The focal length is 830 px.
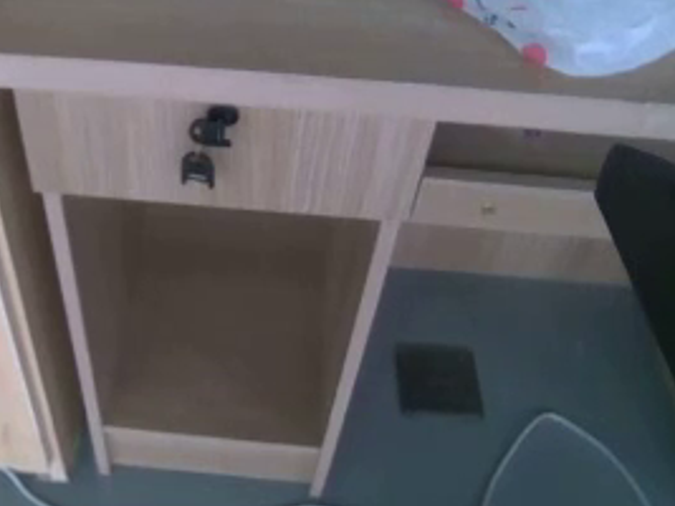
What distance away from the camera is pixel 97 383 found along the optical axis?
0.868 metres

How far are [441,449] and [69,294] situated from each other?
56.5 cm

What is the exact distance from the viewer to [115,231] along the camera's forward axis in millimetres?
873

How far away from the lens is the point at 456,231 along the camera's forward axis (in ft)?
3.954

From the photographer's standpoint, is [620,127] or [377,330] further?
[377,330]

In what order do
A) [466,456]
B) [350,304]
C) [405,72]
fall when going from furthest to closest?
[466,456] → [350,304] → [405,72]

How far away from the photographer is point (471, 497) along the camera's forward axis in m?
1.074

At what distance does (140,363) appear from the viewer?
38.78 inches

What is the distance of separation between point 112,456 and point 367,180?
574 mm

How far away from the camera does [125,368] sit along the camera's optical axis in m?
0.977

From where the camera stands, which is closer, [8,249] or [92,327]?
[8,249]

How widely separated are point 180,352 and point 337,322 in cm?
22.8

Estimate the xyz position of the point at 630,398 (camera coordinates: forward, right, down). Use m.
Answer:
(1.186, 0.377, 0.193)

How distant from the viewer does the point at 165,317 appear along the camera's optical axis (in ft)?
3.366

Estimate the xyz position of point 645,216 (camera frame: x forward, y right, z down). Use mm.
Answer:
(124, 42, -5)

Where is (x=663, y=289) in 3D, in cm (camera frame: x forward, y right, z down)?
(12.0, 4.2, 0.5)

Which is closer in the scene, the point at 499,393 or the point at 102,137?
the point at 102,137

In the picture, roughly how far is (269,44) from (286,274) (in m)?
0.584

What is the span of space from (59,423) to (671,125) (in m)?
0.673

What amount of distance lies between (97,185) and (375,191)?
0.668ft

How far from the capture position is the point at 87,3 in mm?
532

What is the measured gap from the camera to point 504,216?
0.643m

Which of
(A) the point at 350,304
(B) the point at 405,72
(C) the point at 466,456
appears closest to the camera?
(B) the point at 405,72
